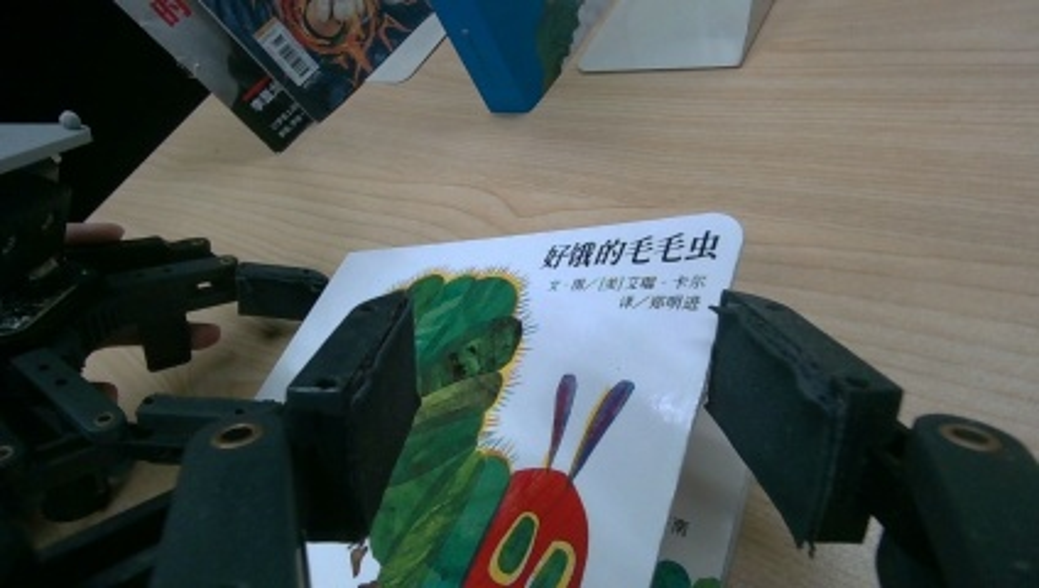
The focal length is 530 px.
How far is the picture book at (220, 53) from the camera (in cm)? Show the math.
Real span: about 3.3 cm
Endpoints: (199, 76), (234, 39)
Apparent span = sqrt((234 - 199)^2 + (76 - 39)^2) = 51 px
Distance from the camera = focal length * real span / apparent span = 530 * 3.3 / 51 = 34.3 cm
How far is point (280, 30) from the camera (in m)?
0.344
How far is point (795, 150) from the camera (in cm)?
19.0
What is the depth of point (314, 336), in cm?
22.5
